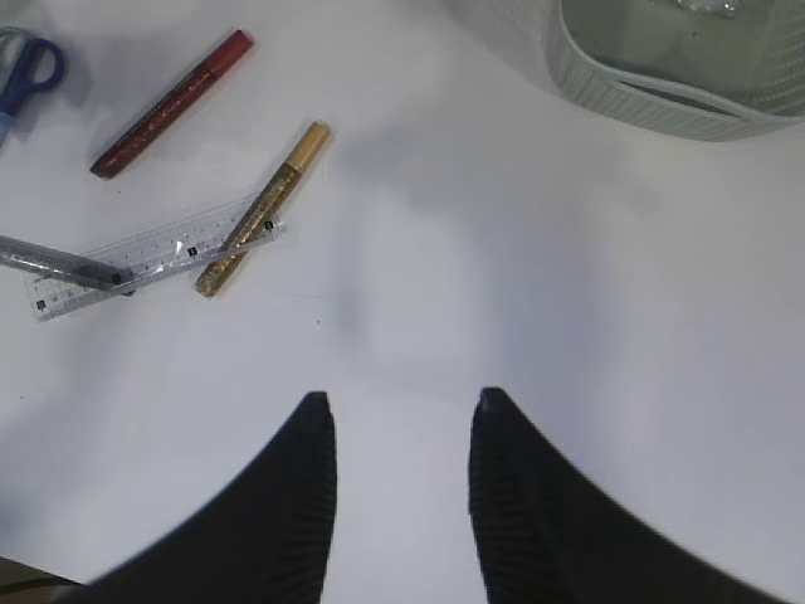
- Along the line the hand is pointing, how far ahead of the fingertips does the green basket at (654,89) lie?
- About 21.5 cm.
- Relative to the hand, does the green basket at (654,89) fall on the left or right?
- Right.
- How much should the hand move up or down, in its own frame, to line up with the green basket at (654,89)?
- Up 3.1 cm.
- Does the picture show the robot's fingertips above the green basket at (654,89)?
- No.
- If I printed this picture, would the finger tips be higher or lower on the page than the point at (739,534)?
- Higher.
